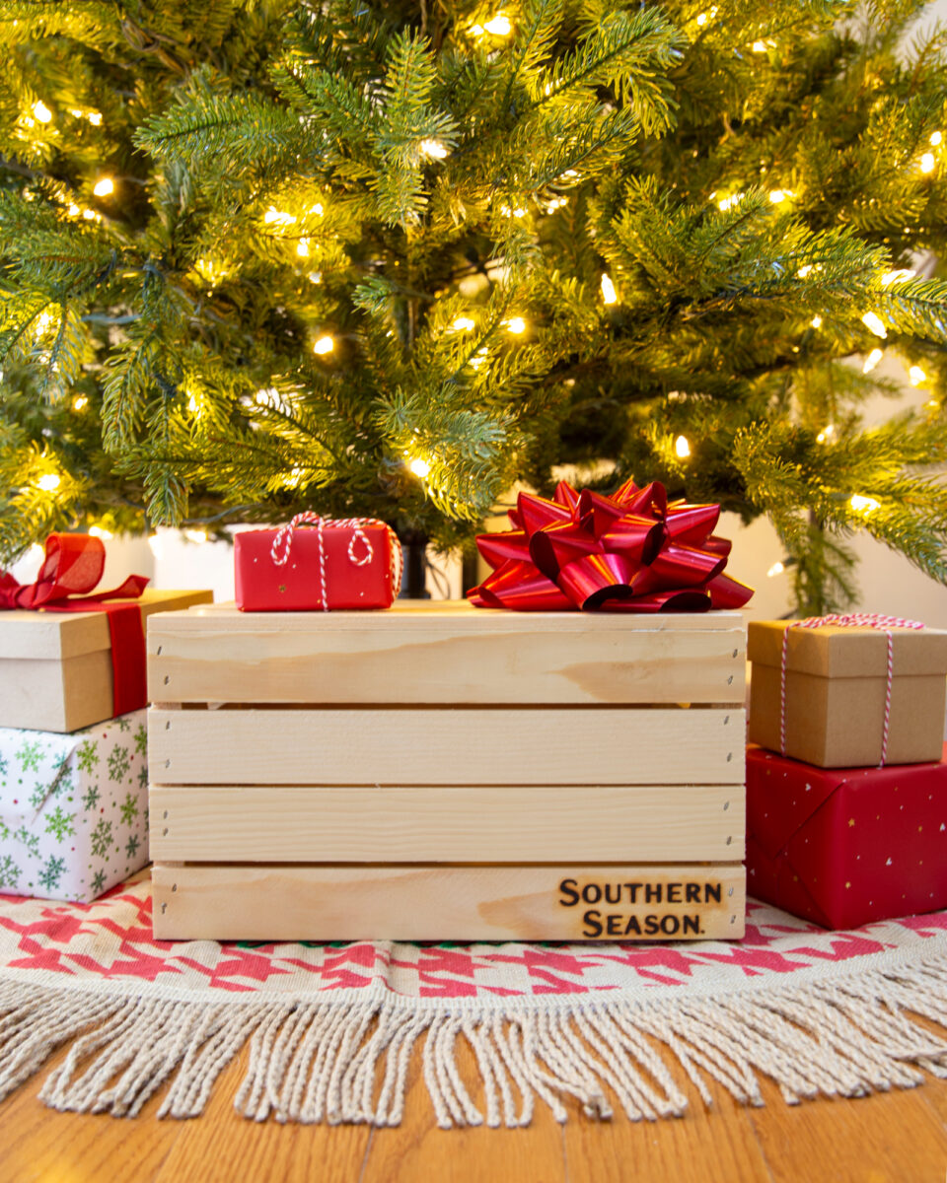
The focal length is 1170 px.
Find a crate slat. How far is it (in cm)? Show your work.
Location: (448, 744)
Edge pixels: (149, 744), (741, 744)
Apparent size = 741 - 149 = 592 px
Physical size ≈ 41.2 cm
Depth = focal length * physical size / apparent size = 1170 * 41.2 / 592 = 81.4 cm
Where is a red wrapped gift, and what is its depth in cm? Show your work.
Location: (318, 566)
Edge pixels: (236, 570), (400, 561)
Apparent size = sqrt((400 - 236)^2 + (570 - 561)^2) = 164 px
Physical size ≈ 11.6 cm
Depth = focal length * physical size / apparent size = 1170 * 11.6 / 164 = 82.8 cm
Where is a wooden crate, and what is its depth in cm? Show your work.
Location: (446, 774)
Edge pixels: (153, 769), (740, 779)
Apparent size = sqrt((740 - 153)^2 + (779 - 769)^2) = 587 px
Physical size ≈ 41.0 cm
Depth = focal length * physical size / apparent size = 1170 * 41.0 / 587 = 81.7 cm
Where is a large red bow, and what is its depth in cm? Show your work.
Location: (608, 554)
Edge pixels: (479, 551), (728, 554)
Apparent size = sqrt((728 - 479)^2 + (554 - 551)^2) = 249 px
Physical size ≈ 17.8 cm
Depth = focal length * physical size / apparent size = 1170 * 17.8 / 249 = 83.6 cm
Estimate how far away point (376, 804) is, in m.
0.82
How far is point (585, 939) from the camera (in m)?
0.83
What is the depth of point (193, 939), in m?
0.82
